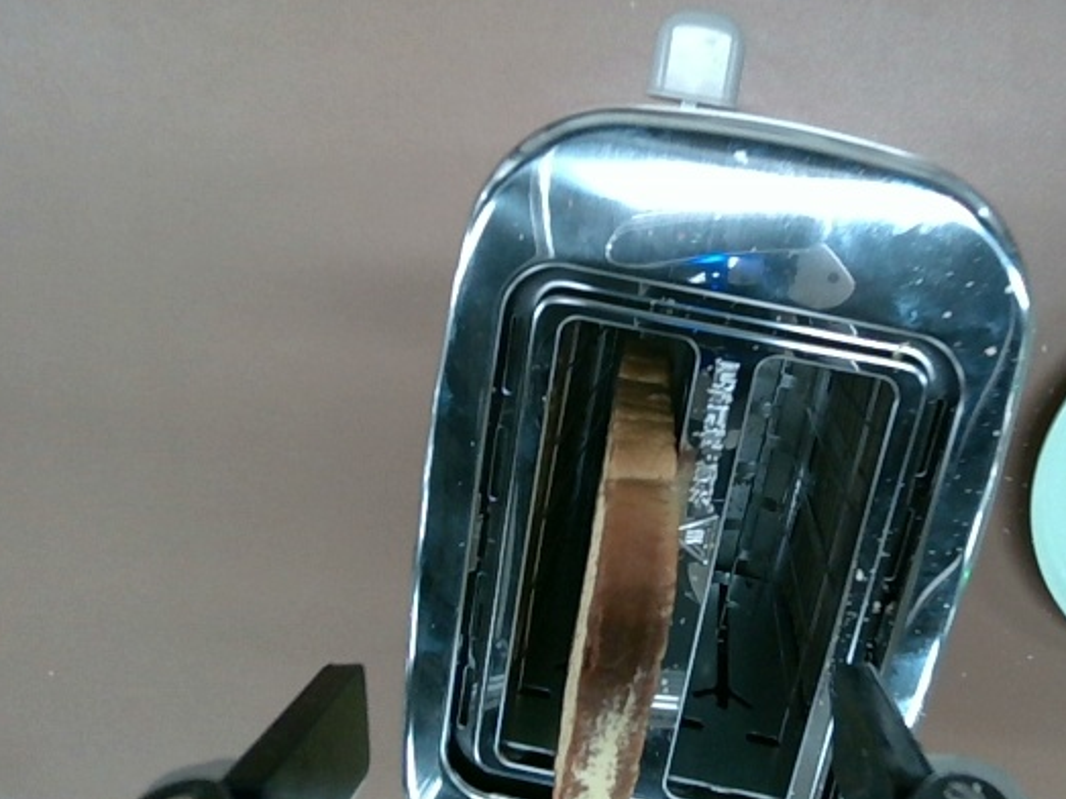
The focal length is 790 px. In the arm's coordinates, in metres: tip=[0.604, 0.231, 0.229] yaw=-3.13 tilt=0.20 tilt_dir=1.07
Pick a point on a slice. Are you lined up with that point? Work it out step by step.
Slice: pixel (626, 606)
Spot straight below the gripper: (609, 655)
Gap right in the image ≈ 0.003 m
Gap up in the image ≈ 0.010 m
Image right, in the arm's axes = (cos(yaw), sin(yaw)) = (cos(-3.13), sin(-3.13)) = (-1.000, -0.012)
Image up, in the arm's axes = (-sin(yaw), cos(yaw)) = (0.012, -1.000)
Move = gap right * image right + gap up * image up = 0.003 * (-1.000, -0.012) + 0.010 * (0.012, -1.000) = (-0.003, -0.010) m
Target = tip + move = (0.604, 0.231) + (-0.003, -0.010) = (0.601, 0.221) m
Length of the move = sqrt((-0.003)^2 + (-0.010)^2) = 0.010 m
Lined up (within 0.02 m)? 0.010 < 0.02, so yes
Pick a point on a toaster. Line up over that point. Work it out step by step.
Toaster: pixel (824, 290)
Spot straight below the gripper: (609, 655)
Gap right in the image ≈ 0.048 m
Gap up in the image ≈ 0.072 m
Image right, in the arm's axes = (cos(yaw), sin(yaw)) = (cos(-3.13), sin(-3.13)) = (-1.000, -0.012)
Image up, in the arm's axes = (-sin(yaw), cos(yaw)) = (0.012, -1.000)
Move = gap right * image right + gap up * image up = 0.048 * (-1.000, -0.012) + 0.072 * (0.012, -1.000) = (-0.047, -0.073) m
Target = tip + move = (0.604, 0.231) + (-0.047, -0.073) = (0.557, 0.158) m
Length of the move = sqrt((-0.047)^2 + (-0.073)^2) = 0.087 m
Lined up already (within 0.02 m)? 0.087 >= 0.02, so no
